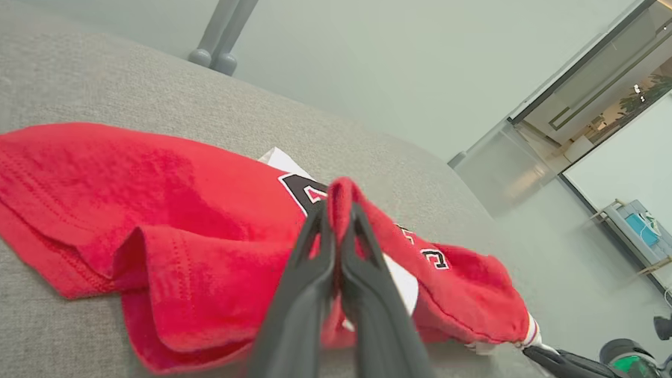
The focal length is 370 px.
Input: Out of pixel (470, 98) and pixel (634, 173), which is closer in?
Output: Pixel (470, 98).
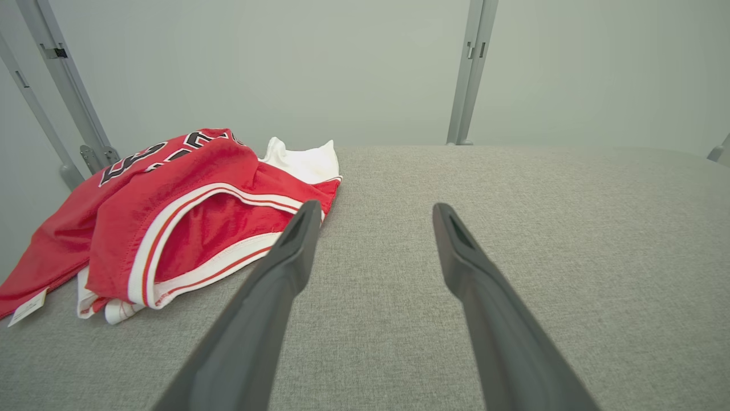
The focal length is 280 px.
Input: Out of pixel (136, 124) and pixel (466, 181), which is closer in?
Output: Pixel (466, 181).
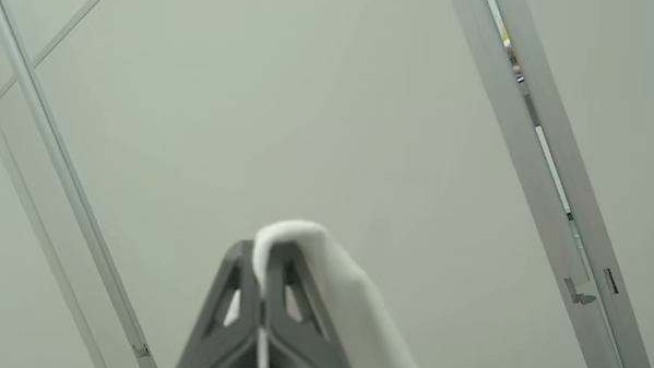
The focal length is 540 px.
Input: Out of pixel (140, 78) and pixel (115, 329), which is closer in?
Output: Pixel (140, 78).
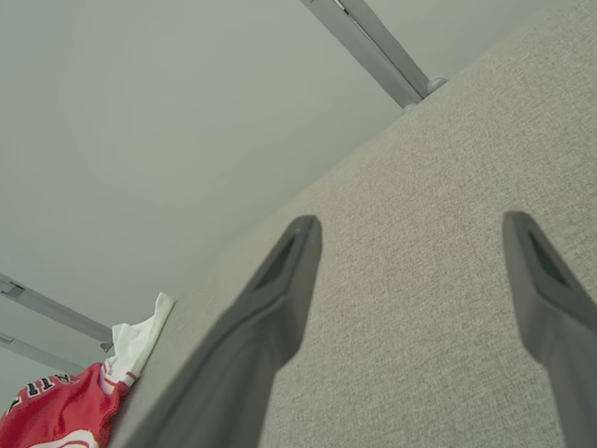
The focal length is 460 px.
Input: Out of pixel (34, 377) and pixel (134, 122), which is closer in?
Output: Pixel (134, 122).
